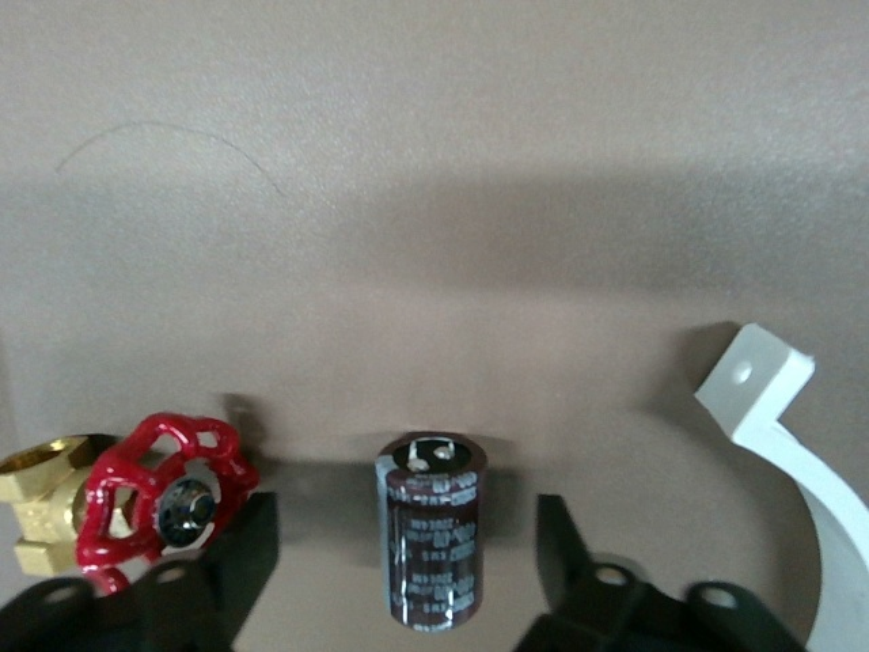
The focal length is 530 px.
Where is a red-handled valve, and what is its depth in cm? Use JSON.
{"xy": [162, 484], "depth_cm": 13.0}
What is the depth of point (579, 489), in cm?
15.9
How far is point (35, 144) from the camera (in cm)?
14.6
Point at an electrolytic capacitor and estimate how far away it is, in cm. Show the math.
Pixel: (431, 530)
Opposite edges: (386, 532), (479, 532)
Span in pixels = 479 - 386 = 93 px
Physical span: about 2.5 cm
Depth = focal length * physical span / span in pixels = 530 * 2.5 / 93 = 14.2 cm
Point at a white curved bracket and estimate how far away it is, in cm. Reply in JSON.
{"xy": [780, 448], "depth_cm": 12.4}
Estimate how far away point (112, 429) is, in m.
0.17
